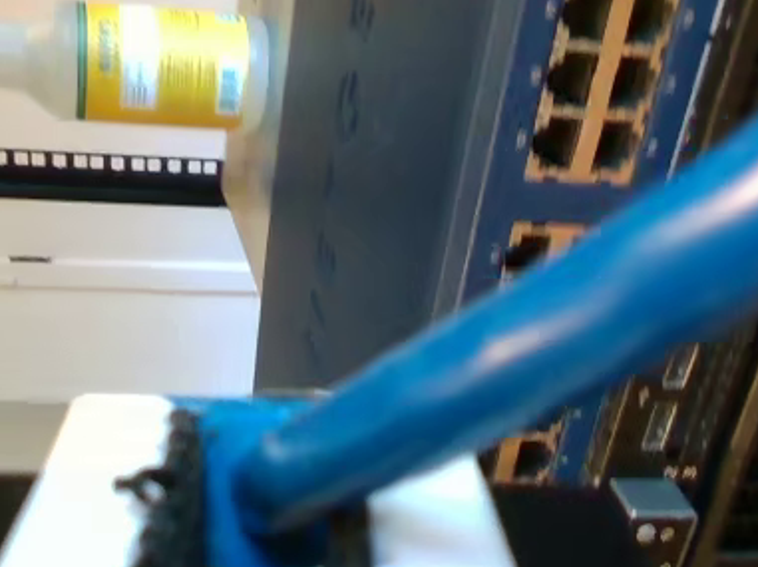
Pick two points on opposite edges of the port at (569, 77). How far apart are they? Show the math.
Real span ≈ 1.1 cm
Endpoints: (563, 103), (576, 53)
Span in pixels = √((576 - 563)² + (103 - 53)²) = 52 px
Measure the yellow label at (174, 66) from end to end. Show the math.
Real span ≈ 10.0 cm
Endpoints: (81, 60), (248, 71)
Span in pixels = √((248 - 81)² + (71 - 60)²) = 167 px
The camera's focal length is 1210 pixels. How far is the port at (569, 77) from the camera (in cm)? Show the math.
Distance = focal length · real span / span in pixels = 1210 · 1.1 / 52 = 25.6 cm
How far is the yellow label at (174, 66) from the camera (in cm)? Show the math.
Distance = focal length · real span / span in pixels = 1210 · 10.0 / 167 = 72.5 cm
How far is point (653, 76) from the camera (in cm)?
26.4
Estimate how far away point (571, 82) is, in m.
0.263
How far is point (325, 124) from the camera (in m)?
0.413
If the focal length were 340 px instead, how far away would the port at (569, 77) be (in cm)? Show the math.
Distance = focal length · real span / span in pixels = 340 · 1.1 / 52 = 7.2 cm
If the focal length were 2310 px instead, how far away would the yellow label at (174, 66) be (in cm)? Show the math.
Distance = focal length · real span / span in pixels = 2310 · 10.0 / 167 = 138.3 cm
